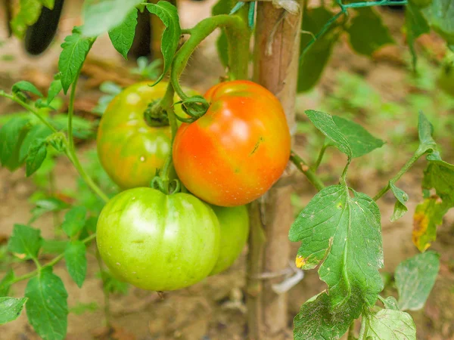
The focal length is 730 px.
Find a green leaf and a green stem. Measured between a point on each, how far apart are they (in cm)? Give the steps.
Green leaf: pixel (342, 243), depth ≈ 38.5 cm
Green stem: pixel (48, 263), depth ≈ 49.6 cm
Offset across the image ≈ 18.2 cm
Depth offset = 49.6 - 38.5 = 11.1 cm
Total distance = √(offset across the image² + depth offset²) = √(18.2² + 11.1²) = 21.3 cm
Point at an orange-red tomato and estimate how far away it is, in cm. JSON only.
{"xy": [234, 144], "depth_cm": 41.8}
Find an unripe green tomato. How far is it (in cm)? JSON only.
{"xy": [158, 239], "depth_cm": 41.5}
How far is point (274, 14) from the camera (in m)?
0.46
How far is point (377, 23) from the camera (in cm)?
59.7
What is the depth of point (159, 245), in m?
0.41
